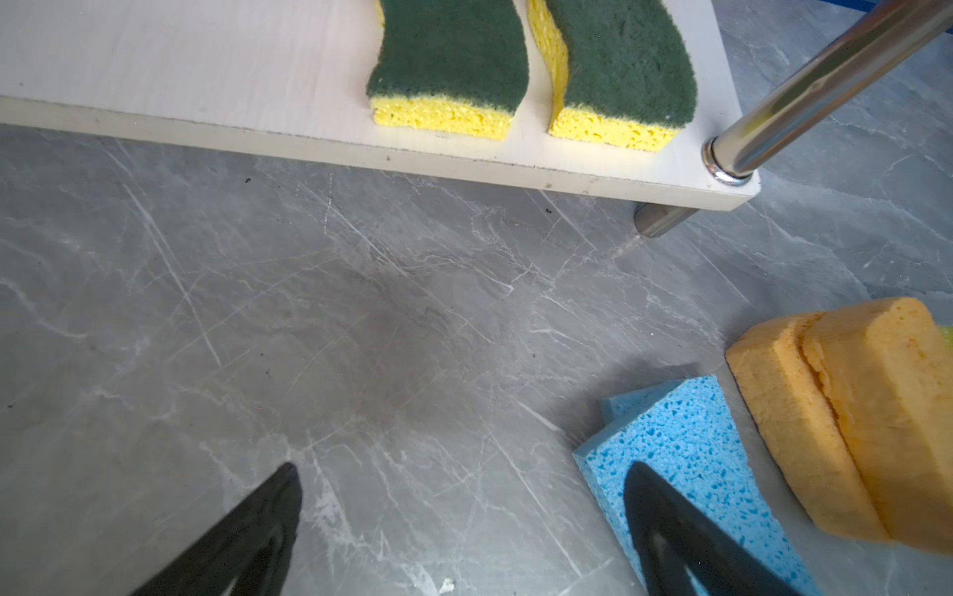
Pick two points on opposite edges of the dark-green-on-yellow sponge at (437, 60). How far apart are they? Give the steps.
True span ≈ 6.5 cm
Edges: (380, 54), (528, 72)
Apparent span = sqrt((528 - 380)^2 + (72 - 54)^2) = 149 px
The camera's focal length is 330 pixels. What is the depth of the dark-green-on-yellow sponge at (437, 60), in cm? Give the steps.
Distance from the camera = focal length * true span / apparent span = 330 * 6.5 / 149 = 14.4 cm
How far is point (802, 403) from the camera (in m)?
0.190
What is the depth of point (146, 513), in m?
0.155
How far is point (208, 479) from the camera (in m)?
0.162
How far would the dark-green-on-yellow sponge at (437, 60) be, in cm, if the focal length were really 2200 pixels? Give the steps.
Distance from the camera = focal length * true span / apparent span = 2200 * 6.5 / 149 = 96.0 cm
